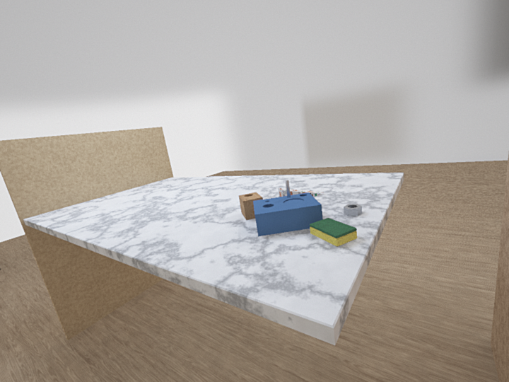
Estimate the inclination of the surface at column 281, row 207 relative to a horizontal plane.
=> 3 degrees
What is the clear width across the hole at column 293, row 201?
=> 2.1 inches
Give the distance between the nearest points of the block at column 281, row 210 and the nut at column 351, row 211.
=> 2.9 inches
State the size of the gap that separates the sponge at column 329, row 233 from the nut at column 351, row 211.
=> 3.2 inches
